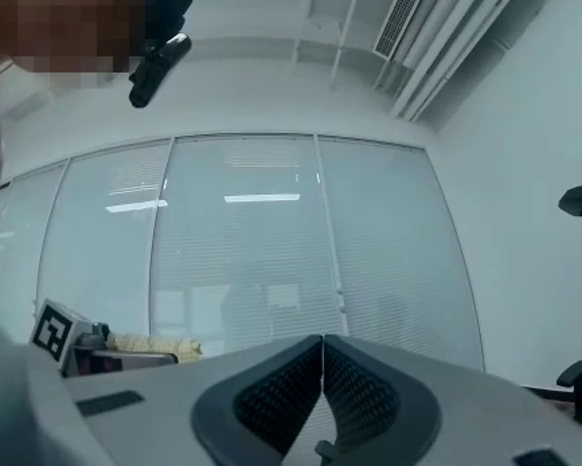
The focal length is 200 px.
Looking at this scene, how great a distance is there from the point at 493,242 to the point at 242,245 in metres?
1.775

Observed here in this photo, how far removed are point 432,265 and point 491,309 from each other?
0.607 meters

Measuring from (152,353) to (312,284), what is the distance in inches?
38.71

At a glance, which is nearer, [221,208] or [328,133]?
[221,208]

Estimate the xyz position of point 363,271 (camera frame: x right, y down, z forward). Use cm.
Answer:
(44.2, 24.1, 117.6)

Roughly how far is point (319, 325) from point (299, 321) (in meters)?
0.115

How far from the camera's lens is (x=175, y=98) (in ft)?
5.411

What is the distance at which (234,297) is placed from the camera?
109.2 centimetres

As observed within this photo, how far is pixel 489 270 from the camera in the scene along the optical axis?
105.9 centimetres

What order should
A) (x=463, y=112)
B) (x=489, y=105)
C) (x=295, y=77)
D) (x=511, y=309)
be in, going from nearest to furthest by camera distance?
(x=511, y=309), (x=489, y=105), (x=463, y=112), (x=295, y=77)

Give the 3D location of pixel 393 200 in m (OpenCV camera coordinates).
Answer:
(0.752, -0.249, 1.377)

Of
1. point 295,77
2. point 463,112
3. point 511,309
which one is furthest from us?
point 295,77

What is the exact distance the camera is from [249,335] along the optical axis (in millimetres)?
1024

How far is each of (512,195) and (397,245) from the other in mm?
959

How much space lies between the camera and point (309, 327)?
1050 mm

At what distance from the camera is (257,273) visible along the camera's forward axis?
3.759 feet

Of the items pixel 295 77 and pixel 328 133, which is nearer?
pixel 328 133

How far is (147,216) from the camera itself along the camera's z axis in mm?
1229

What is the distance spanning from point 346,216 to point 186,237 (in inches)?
39.81

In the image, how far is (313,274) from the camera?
1.156 m

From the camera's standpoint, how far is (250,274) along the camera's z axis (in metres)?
1.141

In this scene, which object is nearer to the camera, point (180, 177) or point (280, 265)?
point (280, 265)

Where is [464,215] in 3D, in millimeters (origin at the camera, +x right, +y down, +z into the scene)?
(1456, -165, 1341)
